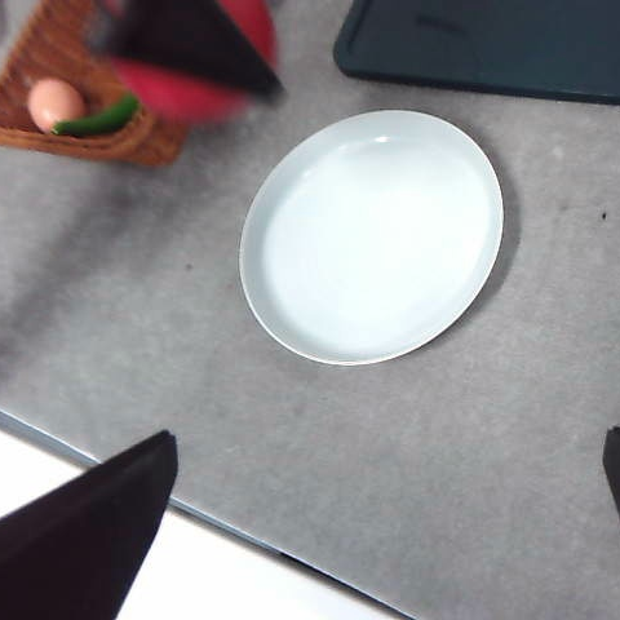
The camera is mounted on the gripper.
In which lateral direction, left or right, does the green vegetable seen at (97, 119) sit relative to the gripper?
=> left
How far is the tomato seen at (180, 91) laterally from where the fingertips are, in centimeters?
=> left: 10
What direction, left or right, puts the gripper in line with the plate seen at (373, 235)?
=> left
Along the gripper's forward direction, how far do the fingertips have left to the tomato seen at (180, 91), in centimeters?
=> 18
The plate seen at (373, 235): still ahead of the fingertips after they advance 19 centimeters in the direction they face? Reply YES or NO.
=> YES.
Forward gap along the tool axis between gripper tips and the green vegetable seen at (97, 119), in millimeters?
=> 382
